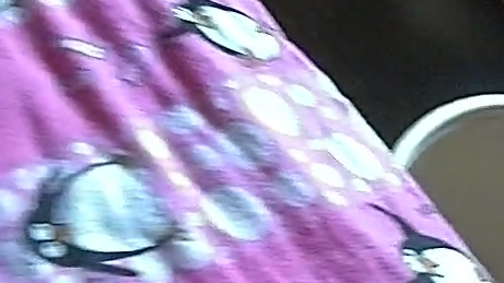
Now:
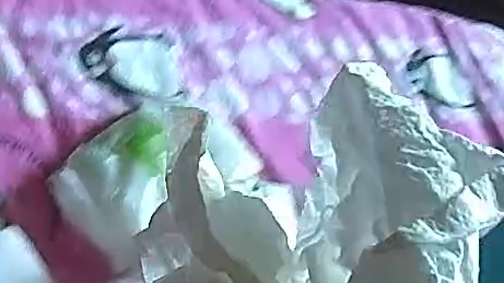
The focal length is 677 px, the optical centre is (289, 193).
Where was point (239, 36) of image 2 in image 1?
out of view
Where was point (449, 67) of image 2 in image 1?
out of view
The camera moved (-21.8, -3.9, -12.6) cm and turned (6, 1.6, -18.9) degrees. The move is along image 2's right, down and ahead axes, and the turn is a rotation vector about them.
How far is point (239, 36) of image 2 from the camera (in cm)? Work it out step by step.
In image 1: out of view, so can't triangulate
Estimated depth ~ 35.4 cm
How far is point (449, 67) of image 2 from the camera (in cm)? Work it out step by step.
In image 1: out of view, so can't triangulate
Estimated depth ~ 41.9 cm
